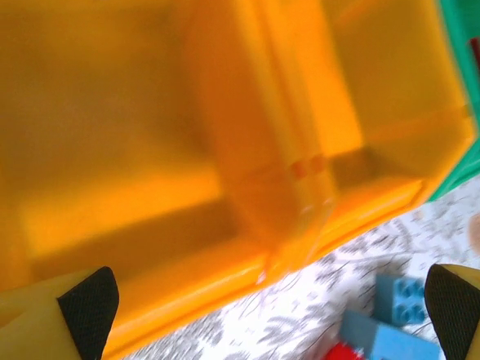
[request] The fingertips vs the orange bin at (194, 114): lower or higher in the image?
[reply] lower
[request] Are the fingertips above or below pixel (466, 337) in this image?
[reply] above
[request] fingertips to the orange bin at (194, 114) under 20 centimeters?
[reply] yes
